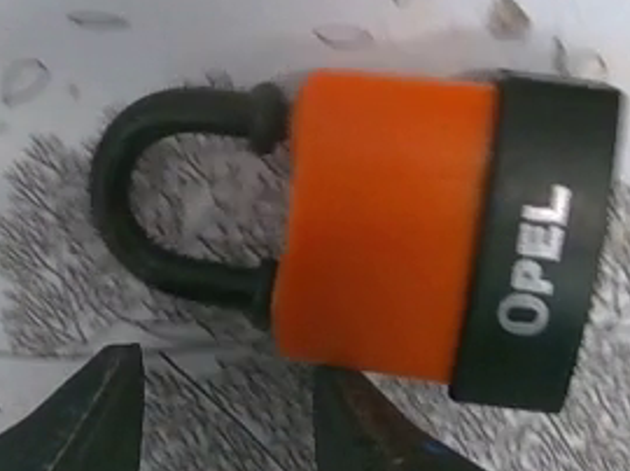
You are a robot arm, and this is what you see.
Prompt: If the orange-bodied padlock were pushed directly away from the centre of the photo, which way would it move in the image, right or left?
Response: right

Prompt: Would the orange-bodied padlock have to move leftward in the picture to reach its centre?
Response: yes

